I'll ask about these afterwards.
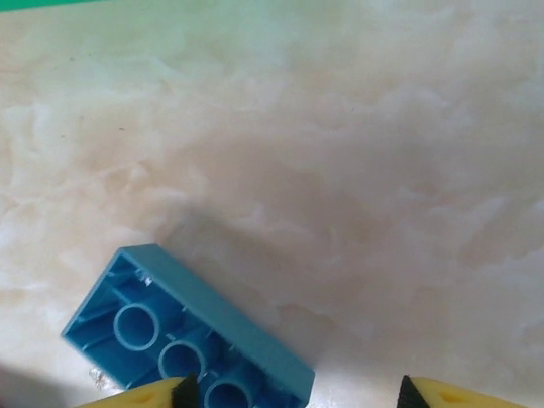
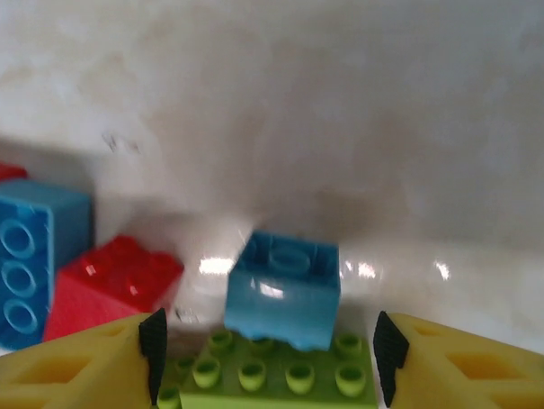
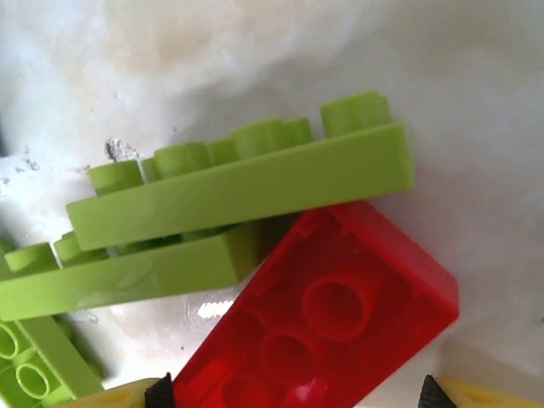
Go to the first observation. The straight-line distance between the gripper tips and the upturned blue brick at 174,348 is 3.9 centimeters.
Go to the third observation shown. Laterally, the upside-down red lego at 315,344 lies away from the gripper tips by 0.3 centimeters right.
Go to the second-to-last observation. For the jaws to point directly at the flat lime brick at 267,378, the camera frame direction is down.
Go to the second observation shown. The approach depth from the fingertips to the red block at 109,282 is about 2.3 centimeters.
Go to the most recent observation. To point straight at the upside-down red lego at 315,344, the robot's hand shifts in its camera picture up.
